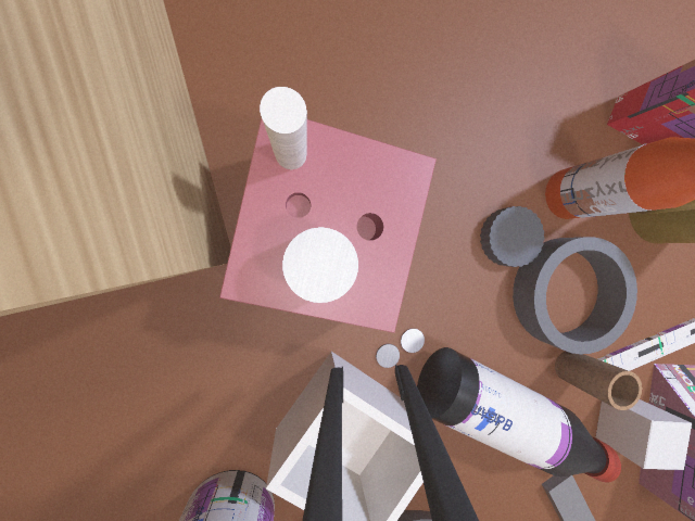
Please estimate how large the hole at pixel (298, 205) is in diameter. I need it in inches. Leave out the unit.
0.5

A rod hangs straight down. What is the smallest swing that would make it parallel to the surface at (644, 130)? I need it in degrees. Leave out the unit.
0

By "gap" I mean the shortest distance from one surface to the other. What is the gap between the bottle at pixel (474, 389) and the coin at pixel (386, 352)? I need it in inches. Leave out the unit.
0.9

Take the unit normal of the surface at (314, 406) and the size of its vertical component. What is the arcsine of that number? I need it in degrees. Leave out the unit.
0

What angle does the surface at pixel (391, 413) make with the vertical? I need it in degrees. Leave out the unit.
1

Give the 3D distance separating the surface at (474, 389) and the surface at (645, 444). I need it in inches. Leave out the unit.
6.8

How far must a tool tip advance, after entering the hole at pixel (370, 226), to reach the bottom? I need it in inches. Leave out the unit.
0.7

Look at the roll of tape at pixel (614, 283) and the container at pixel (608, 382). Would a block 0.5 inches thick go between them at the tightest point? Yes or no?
no

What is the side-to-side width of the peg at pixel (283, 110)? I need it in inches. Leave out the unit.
0.6

